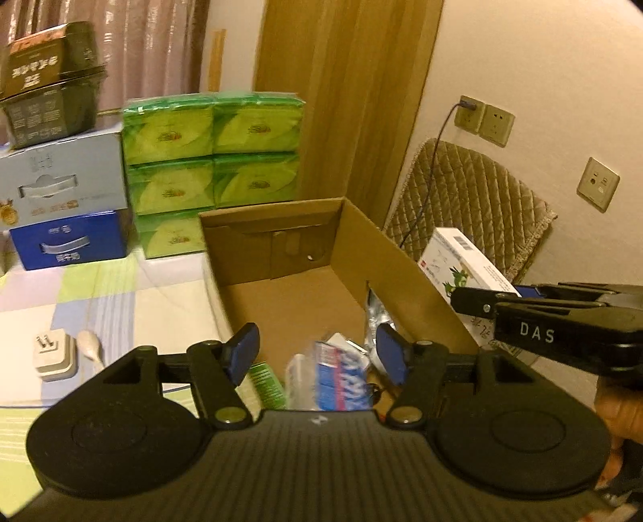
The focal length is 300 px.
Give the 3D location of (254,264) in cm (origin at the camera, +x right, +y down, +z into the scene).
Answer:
(-9.3, 1.1, 42.4)

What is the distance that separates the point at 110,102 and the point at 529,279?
64.63 inches

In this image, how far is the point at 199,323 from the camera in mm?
367

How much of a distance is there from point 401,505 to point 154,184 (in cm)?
44.8

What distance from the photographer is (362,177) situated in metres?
0.849

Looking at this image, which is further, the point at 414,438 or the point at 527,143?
the point at 527,143

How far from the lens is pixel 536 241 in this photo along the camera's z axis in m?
0.510

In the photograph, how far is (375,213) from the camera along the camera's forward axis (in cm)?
97.1

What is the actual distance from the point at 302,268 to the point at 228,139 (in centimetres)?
22.6

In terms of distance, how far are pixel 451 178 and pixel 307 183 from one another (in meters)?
0.373

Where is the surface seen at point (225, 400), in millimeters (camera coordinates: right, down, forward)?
(-23, 36, 66)

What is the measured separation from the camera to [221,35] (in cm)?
70.0

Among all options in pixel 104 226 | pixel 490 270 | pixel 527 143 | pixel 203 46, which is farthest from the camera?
pixel 203 46

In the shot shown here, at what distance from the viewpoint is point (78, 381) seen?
0.249 meters

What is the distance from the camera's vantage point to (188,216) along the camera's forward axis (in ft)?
1.409

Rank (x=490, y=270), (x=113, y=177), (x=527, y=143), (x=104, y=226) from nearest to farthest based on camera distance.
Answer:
1. (x=490, y=270)
2. (x=113, y=177)
3. (x=104, y=226)
4. (x=527, y=143)

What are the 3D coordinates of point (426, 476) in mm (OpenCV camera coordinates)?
(19, 40, 41)

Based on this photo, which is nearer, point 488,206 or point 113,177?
point 113,177

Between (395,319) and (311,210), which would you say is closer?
(395,319)

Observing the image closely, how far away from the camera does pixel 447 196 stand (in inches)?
27.84

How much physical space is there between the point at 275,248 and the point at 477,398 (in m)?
0.377

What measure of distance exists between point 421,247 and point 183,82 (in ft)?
3.866

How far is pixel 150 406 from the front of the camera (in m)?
0.056
